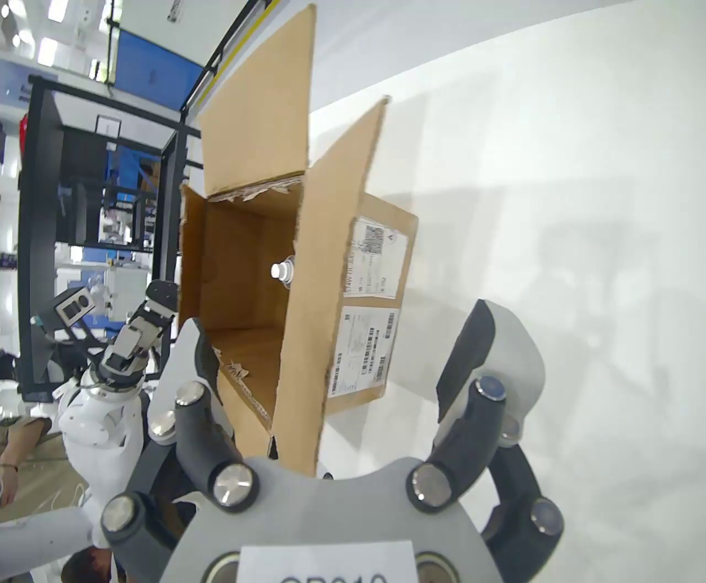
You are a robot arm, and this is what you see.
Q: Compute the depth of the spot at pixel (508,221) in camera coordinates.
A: 244 mm
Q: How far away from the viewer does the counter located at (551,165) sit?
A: 217 mm
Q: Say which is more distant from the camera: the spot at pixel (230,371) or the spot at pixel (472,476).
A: the spot at pixel (230,371)
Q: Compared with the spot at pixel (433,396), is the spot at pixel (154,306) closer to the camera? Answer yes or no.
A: no
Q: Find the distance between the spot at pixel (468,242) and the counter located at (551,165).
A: 95 mm
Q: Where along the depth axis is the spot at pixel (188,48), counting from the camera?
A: 2549 mm
